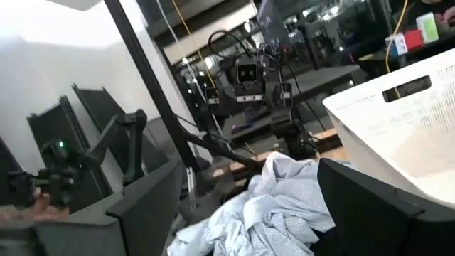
In the end effector's frame, what's the up/down move from the current aim to the sage-grey cloth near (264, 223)?
Answer:
down: 24.4 cm
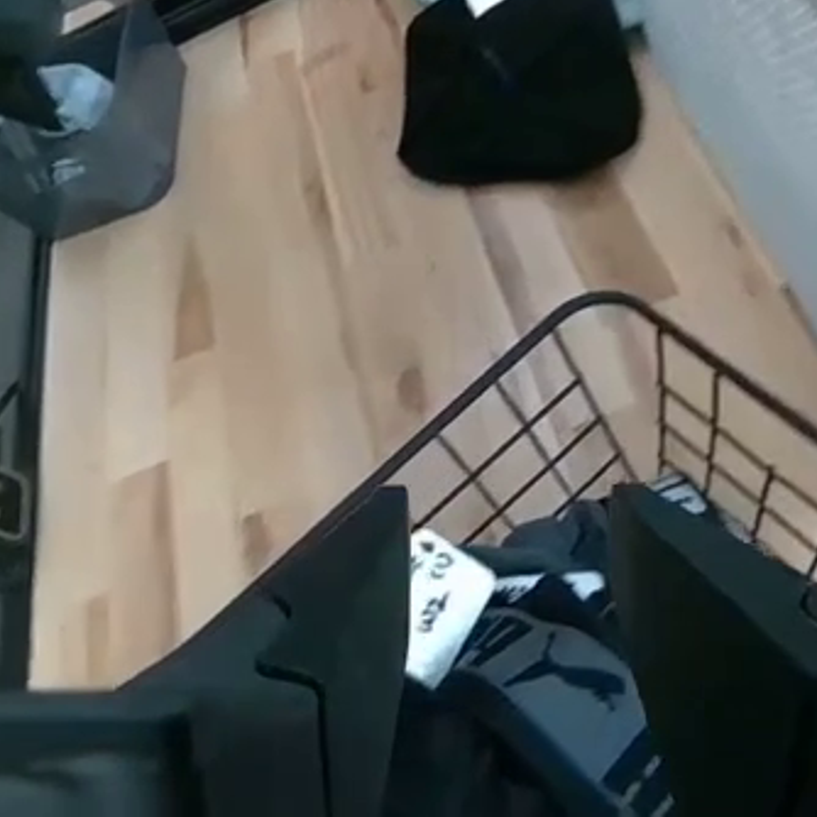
In the end effector's frame, what's the up/down move from the current aim to the white tag near (448, 576)?
Answer:
down: 10.4 cm
